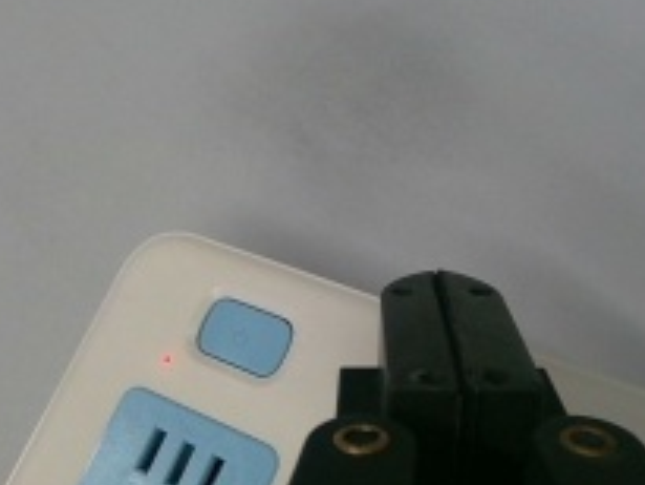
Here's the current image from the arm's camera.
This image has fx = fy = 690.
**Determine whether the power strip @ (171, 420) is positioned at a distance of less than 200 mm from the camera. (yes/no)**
Yes

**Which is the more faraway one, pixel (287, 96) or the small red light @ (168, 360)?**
pixel (287, 96)

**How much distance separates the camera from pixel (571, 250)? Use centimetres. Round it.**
14

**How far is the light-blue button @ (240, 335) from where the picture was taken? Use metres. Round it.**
0.13

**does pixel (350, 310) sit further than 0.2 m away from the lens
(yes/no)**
No

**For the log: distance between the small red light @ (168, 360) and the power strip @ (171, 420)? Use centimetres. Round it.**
1

